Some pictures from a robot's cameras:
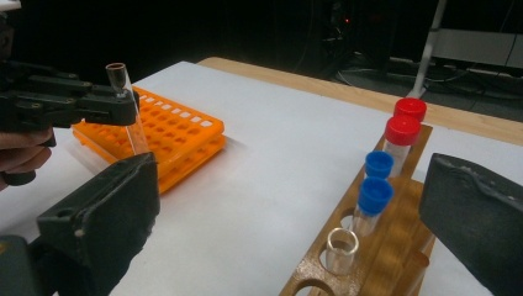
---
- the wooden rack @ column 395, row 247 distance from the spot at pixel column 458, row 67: 207.7 cm.
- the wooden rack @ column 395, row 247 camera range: 22.6 cm.
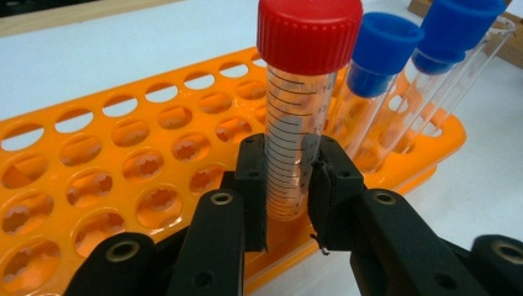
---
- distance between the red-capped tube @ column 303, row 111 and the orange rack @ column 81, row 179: 11.0 cm.
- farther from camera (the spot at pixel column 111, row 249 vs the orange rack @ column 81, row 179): The orange rack @ column 81, row 179.
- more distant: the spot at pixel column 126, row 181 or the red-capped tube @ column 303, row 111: The spot at pixel column 126, row 181.
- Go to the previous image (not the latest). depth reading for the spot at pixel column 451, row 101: 152.9 cm.
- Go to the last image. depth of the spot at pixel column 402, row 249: 5.3 cm.
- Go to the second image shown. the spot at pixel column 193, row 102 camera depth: 14.6 cm.
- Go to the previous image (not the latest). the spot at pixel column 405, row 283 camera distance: 15.7 cm.
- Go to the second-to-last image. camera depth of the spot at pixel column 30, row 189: 35.8 cm.
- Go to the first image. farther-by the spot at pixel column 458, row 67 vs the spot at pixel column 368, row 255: 163.6 cm.
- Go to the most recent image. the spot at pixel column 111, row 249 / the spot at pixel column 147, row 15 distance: 31.4 cm.
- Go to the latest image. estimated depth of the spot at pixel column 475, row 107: 22.3 cm.
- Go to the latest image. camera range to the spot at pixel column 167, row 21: 29.4 cm.
